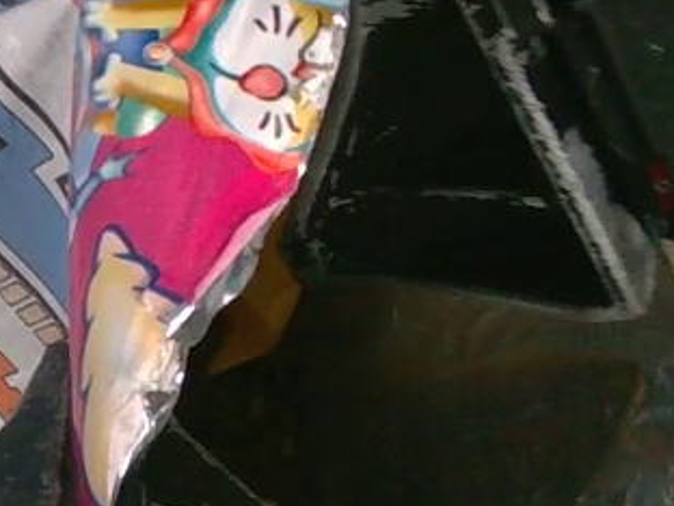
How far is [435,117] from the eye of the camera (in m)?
0.166

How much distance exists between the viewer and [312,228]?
0.197 metres

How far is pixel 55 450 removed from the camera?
3.74 inches

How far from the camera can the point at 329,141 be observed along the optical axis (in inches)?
7.04

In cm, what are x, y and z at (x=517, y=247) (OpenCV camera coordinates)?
(3.0, -0.1, 17.5)

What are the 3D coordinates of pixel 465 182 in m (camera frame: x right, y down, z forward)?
(0.021, -0.012, 0.173)

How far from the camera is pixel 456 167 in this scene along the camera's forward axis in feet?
0.562

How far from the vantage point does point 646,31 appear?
131 millimetres

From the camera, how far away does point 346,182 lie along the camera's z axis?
0.611ft

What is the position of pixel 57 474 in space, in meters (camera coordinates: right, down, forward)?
(-0.027, 0.022, 0.088)

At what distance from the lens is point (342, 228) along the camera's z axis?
0.638 ft

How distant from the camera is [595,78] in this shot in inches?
5.66
